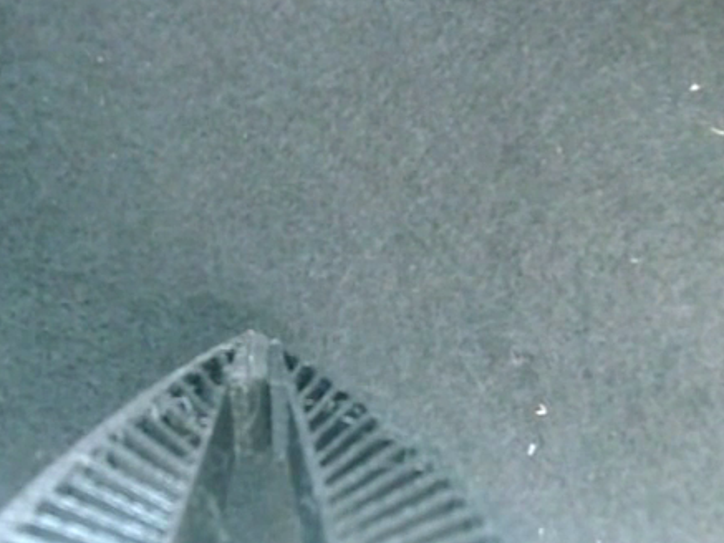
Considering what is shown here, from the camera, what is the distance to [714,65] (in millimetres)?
157

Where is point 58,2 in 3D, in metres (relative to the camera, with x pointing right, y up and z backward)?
(-0.067, 0.060, -0.162)

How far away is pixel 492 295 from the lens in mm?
167

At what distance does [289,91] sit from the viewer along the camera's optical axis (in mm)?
166

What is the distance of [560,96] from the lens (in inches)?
6.55

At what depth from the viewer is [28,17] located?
0.162 m

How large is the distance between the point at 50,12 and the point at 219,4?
38 mm

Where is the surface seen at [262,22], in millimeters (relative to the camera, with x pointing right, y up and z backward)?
(-22, 55, -163)

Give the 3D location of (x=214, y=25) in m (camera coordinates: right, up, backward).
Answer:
(-0.033, 0.055, -0.163)

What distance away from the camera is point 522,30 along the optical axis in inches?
6.42

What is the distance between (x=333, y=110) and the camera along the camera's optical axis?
167mm

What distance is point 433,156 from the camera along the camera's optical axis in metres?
0.167

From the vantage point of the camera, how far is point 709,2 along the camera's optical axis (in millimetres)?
157
